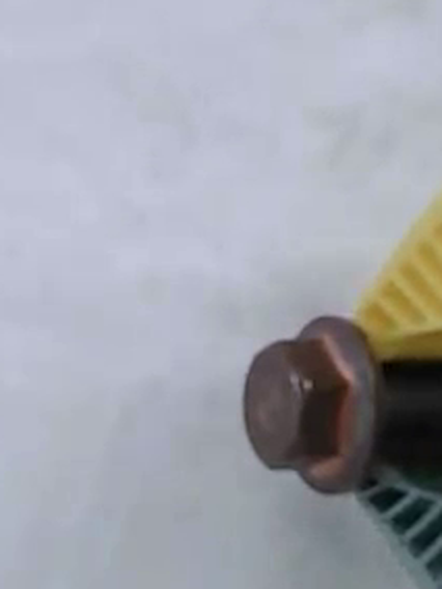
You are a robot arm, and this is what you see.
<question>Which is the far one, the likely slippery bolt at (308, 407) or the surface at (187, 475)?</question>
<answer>surface at (187, 475)</answer>
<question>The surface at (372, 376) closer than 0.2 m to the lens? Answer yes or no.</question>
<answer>Yes.</answer>
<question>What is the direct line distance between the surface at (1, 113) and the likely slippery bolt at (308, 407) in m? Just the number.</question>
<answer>0.072</answer>
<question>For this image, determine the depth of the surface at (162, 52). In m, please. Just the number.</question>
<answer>0.148</answer>
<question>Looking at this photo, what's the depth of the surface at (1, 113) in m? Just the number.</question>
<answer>0.149</answer>
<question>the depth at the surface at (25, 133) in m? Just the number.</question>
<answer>0.149</answer>
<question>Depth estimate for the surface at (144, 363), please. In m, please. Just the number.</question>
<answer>0.147</answer>
